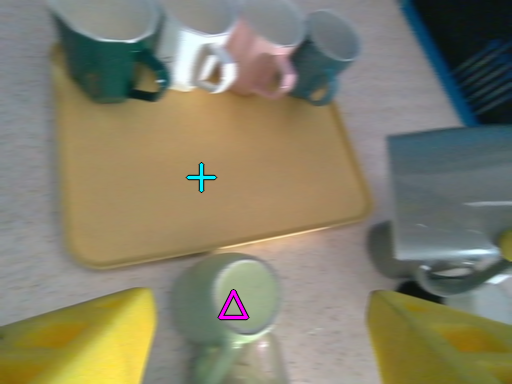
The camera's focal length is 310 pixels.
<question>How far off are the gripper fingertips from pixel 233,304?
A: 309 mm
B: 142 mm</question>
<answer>B</answer>
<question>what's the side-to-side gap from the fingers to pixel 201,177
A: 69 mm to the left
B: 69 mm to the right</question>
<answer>A</answer>
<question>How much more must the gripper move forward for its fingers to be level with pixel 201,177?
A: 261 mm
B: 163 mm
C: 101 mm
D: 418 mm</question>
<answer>A</answer>
